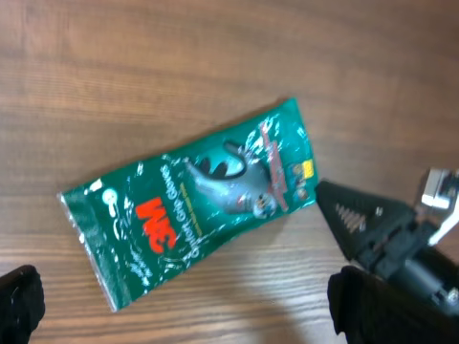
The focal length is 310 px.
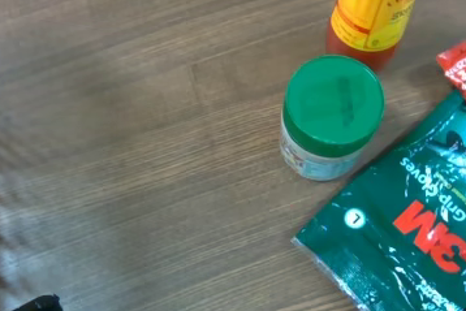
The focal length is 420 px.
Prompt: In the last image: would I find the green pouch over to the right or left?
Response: right

